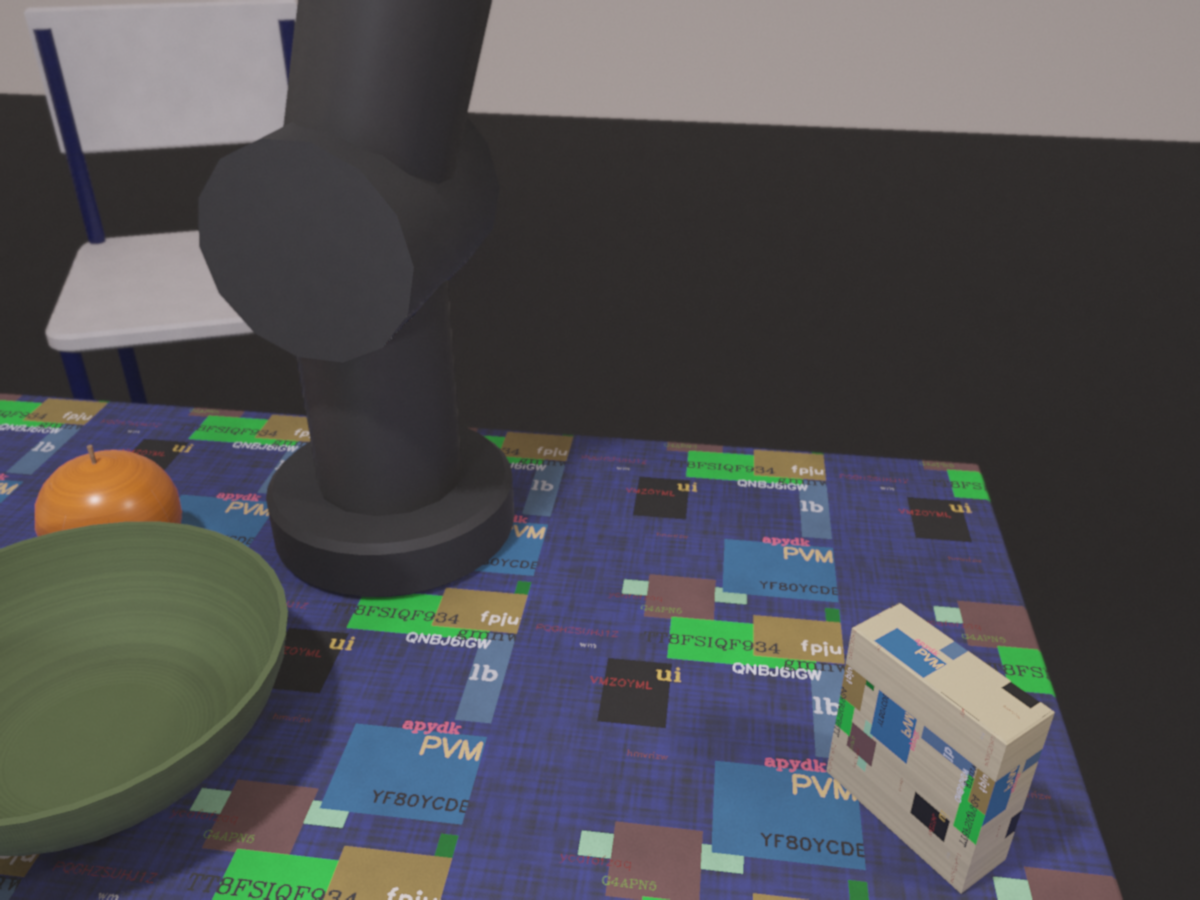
| farther item, the box at (x=935, y=743) vs the spot at pixel (x=1155, y=666) | the spot at pixel (x=1155, y=666) |
| the spot at pixel (x=273, y=120) depth | 1839mm |
| nearer item, the spot at pixel (x=358, y=368) vs the spot at pixel (x=1137, y=758) | the spot at pixel (x=358, y=368) |
| real distance the box at (x=935, y=743) to the spot at pixel (x=159, y=190) | 3682mm |
| depth to the spot at pixel (x=375, y=429) | 519mm |
| the spot at pixel (x=159, y=190) z distance from camera | 3539mm |
| the spot at pixel (x=902, y=795) depth | 410mm |
